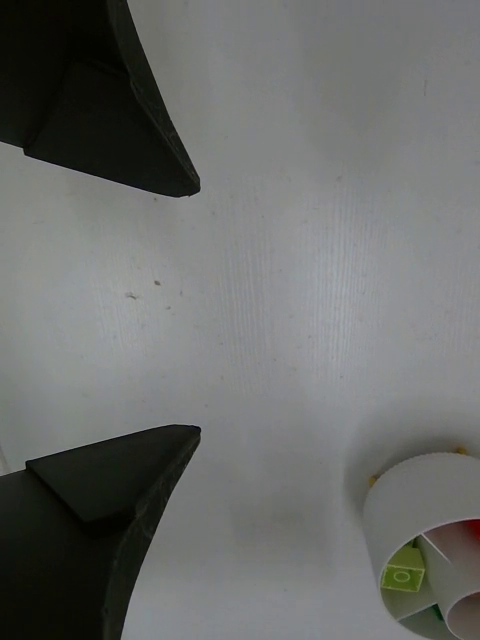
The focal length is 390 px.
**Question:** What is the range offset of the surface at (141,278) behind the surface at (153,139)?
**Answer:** Roughly 24.0 centimetres.

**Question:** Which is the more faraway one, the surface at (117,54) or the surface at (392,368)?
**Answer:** The surface at (392,368).

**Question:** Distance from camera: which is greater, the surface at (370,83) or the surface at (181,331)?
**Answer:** The surface at (181,331).

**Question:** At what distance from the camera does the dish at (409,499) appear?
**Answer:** Roughly 32.8 centimetres.

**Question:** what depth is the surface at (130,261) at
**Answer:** Roughly 34.2 centimetres.

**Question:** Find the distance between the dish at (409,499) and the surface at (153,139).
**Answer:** Roughly 34.3 centimetres.

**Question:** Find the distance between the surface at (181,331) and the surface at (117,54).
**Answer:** Roughly 29.4 centimetres.

